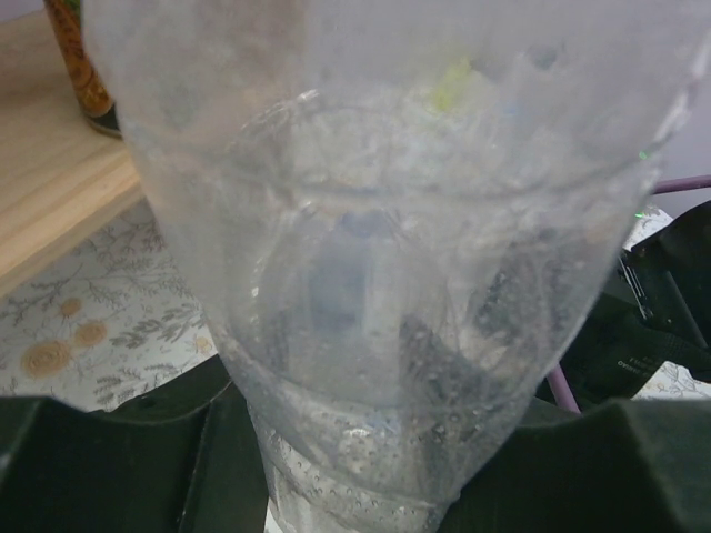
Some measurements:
i need the depth for point (71, 238)
[cm] Leave out the unit.
23.6
From point (222, 502), how far is point (113, 305) in cm? Leave out the unit.
42.2
What's the camera's distance to point (222, 502) in cm? Leave out the unit.
7.5
